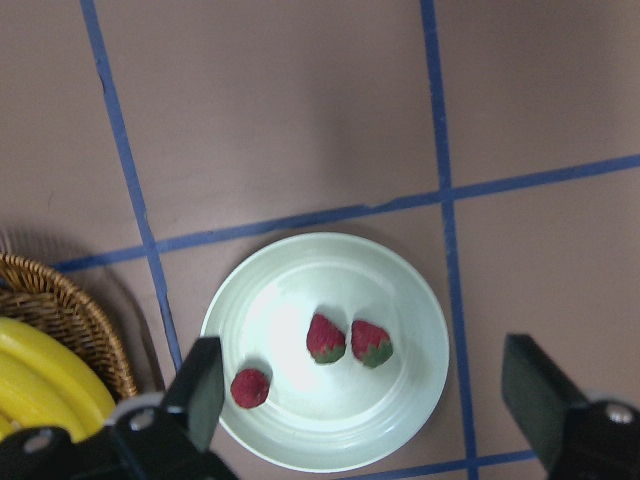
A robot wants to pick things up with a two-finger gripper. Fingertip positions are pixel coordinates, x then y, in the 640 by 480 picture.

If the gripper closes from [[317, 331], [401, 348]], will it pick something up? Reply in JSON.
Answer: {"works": false, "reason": "blocked"}

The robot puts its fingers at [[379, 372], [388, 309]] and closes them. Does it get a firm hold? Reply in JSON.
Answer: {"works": true}

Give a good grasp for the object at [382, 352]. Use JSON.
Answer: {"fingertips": [[353, 376], [392, 304]]}

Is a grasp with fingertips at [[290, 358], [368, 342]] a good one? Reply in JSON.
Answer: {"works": false, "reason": "blocked"}

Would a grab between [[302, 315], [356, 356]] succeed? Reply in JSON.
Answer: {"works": false, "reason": "blocked"}

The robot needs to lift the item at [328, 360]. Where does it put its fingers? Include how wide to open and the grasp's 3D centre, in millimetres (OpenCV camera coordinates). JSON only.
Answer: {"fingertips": [[307, 363], [344, 314]], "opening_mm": 51, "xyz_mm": [-1, 80, 373]}

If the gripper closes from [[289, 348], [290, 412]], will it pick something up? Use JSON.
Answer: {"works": false, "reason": "misses"}

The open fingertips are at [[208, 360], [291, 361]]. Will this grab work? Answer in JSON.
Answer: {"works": false, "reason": "slips"}

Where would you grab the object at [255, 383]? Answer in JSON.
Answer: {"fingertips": [[220, 376], [282, 391]]}

